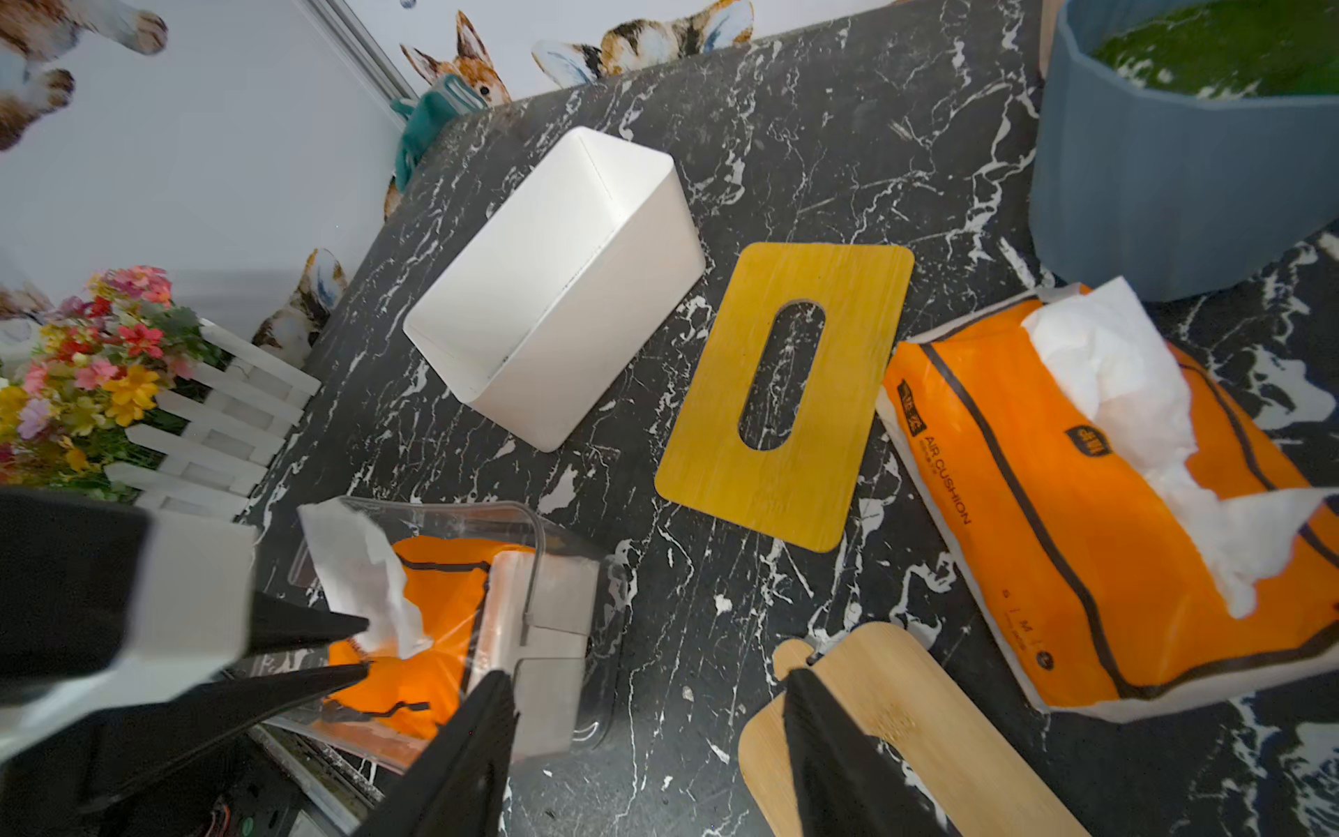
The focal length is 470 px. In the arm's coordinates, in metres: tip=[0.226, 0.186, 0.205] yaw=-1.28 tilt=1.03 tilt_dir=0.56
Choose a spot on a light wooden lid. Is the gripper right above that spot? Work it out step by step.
Light wooden lid: at (927, 725)
Spot straight below the gripper: (798, 699)
Gap right in the picture ~ 0.059 m
Gap up in the picture ~ -0.009 m
Picture right, in the arm's axes = (cos(yaw), sin(yaw)) = (cos(-1.28), sin(-1.28)) = (0.287, -0.958)
Picture up, in the arm's axes = (-sin(yaw), cos(yaw)) = (0.958, 0.287)
Move = gap right * picture right + gap up * picture up = 0.059 * (0.287, -0.958) + (-0.009) * (0.958, 0.287) = (0.008, -0.059) m
New position = tip + move = (0.226, 0.186) + (0.008, -0.059) = (0.234, 0.127) m
Distance to move = sqrt(0.008**2 + (-0.059)**2) = 0.060 m
Lined up (within 0.02 m)? 0.060 >= 0.02, so no
